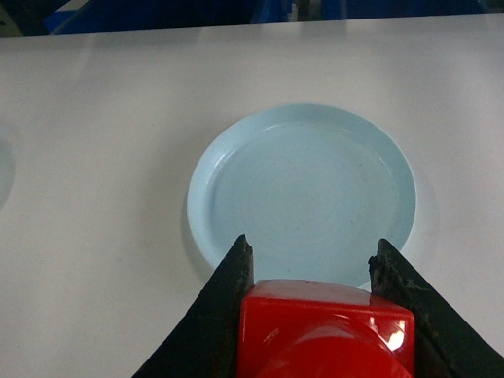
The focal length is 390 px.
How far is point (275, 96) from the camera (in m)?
0.403
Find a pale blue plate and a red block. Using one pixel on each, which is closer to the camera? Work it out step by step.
Pale blue plate: at (303, 187), depth ≈ 32.8 cm
Red block: at (326, 333), depth ≈ 6.5 cm
Depths: 6.5 < 32.8
Closer to the camera: red block
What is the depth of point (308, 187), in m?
0.328
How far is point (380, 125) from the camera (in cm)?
36.4
